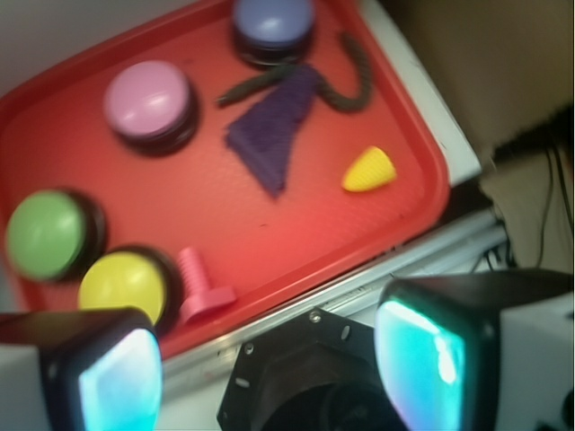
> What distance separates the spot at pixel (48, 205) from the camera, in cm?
about 23.3 cm
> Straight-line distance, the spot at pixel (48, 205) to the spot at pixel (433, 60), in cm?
about 39.1 cm
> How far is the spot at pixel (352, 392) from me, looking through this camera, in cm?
about 17.5 cm
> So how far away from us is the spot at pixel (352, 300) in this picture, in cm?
about 25.2 cm
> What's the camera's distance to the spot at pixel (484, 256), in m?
about 0.269 m
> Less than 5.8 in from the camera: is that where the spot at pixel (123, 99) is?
nope
